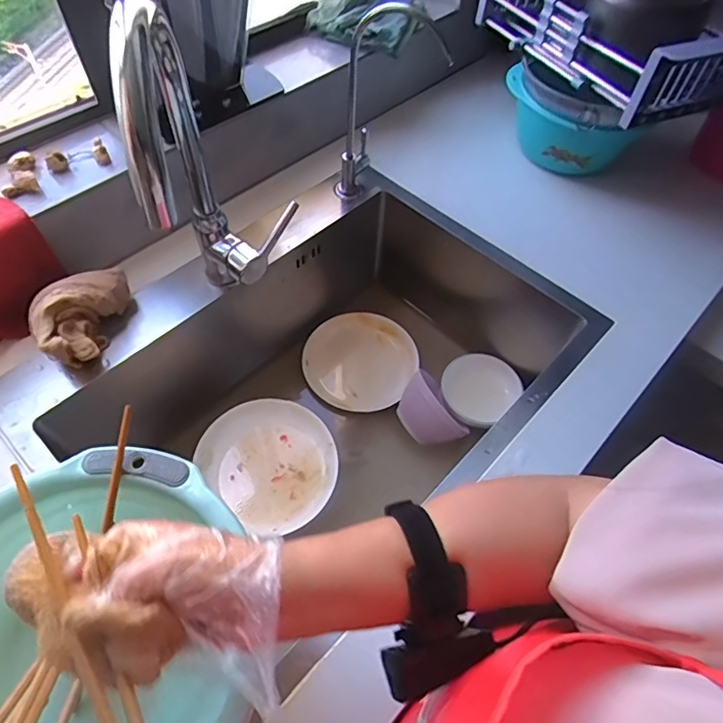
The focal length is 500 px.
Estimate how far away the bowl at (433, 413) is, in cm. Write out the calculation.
Opposite edges: (416, 372), (463, 438)
Physical size ≈ 11.5 cm
Size in the image = sqrt((463 - 416)^2 + (438 - 372)^2) = 81 px
Distance from the camera = focal length * physical size / size in the image = 500 * 11.5 / 81 = 71.0 cm
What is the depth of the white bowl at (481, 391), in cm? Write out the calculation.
Opposite edges: (452, 360), (506, 413)
Physical size ≈ 11.5 cm
Size in the image = sqrt((506 - 452)^2 + (413 - 360)^2) = 76 px
Distance from the camera = focal length * physical size / size in the image = 500 * 11.5 / 76 = 75.7 cm
